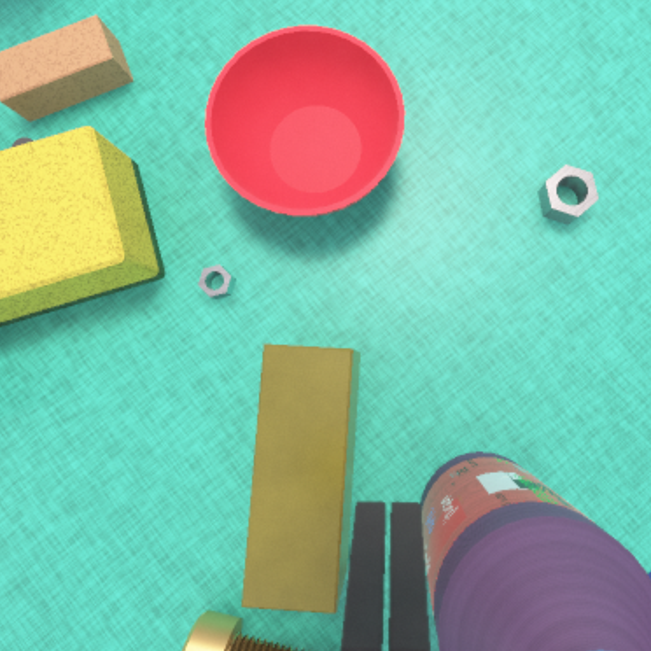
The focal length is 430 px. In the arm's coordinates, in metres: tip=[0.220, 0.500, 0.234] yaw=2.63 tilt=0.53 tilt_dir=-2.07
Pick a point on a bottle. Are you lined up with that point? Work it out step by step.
Bottle: pixel (529, 573)
Where the gripper would land: (391, 434)
Error right in the picture ≈ 0.039 m
Error up in the picture ≈ -0.020 m
Picture right, in the arm's axes = (cos(yaw), sin(yaw)) = (cos(2.63), sin(2.63)) = (-0.872, 0.490)
Picture up, in the arm's axes = (-sin(yaw), cos(yaw)) = (-0.490, -0.872)
Move = error right × picture right + error up × picture up = 0.039 × (-0.872, 0.490) + (-0.020) × (-0.490, -0.872) = (-0.024, 0.037) m
Goal = tip + move = (0.220, 0.500) + (-0.024, 0.037) = (0.196, 0.537) m
Length of the move = √((-0.024)² + 0.037²) = 0.044 m
Lined up (within 0.02 m)? 0.044 ≥ 0.02, so no
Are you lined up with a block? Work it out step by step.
Block: pixel (301, 478)
Where the gripper would land: (391, 434)
Error right in the picture ≈ -0.039 m
Error up in the picture ≈ -0.014 m
Picture right, in the arm's axes = (cos(yaw), sin(yaw)) = (cos(2.63), sin(2.63)) = (-0.872, 0.490)
Picture up, in the arm's axes = (-sin(yaw), cos(yaw)) = (-0.490, -0.872)
Move = error right × picture right + error up × picture up = -0.039 × (-0.872, 0.490) + (-0.014) × (-0.490, -0.872) = (0.041, -0.007) m
Goal = tip + move = (0.220, 0.500) + (0.041, -0.007) = (0.261, 0.493) m
Length of the move = √(0.041² + (-0.007)²) = 0.042 m
Lined up (within 0.02 m)? 0.042 ≥ 0.02, so no
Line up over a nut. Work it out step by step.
Nut: pixel (212, 275)
Where the gripper would land: (391, 434)
Error right in the picture ≈ -0.101 m
Error up in the picture ≈ 0.084 m
Picture right, in the arm's axes = (cos(yaw), sin(yaw)) = (cos(2.63), sin(2.63)) = (-0.872, 0.490)
Picture up, in the arm's axes = (-sin(yaw), cos(yaw)) = (-0.490, -0.872)
Move = error right × picture right + error up × picture up = -0.101 × (-0.872, 0.490) + 0.084 × (-0.490, -0.872) = (0.047, -0.123) m
Goal = tip + move = (0.220, 0.500) + (0.047, -0.123) = (0.267, 0.377) m
Length of the move = √(0.047² + (-0.123)²) = 0.132 m
Lined up before the move (within 0.02 m)? 0.132 ≥ 0.02, so no
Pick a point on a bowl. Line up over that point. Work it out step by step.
Bowl: pixel (305, 121)
Where the gripper would land: (391, 434)
Error right in the picture ≈ -0.053 m
Error up in the picture ≈ 0.174 m
Picture right, in the arm's axes = (cos(yaw), sin(yaw)) = (cos(2.63), sin(2.63)) = (-0.872, 0.490)
Picture up, in the arm's axes = (-sin(yaw), cos(yaw)) = (-0.490, -0.872)
Move = error right × picture right + error up × picture up = -0.053 × (-0.872, 0.490) + 0.174 × (-0.490, -0.872) = (-0.039, -0.178) m
Goal = tip + move = (0.220, 0.500) + (-0.039, -0.178) = (0.181, 0.322) m
Length of the move = √((-0.039)² + (-0.178)²) = 0.182 m
Lined up before the move (within 0.02 m)? 0.182 ≥ 0.02, so no
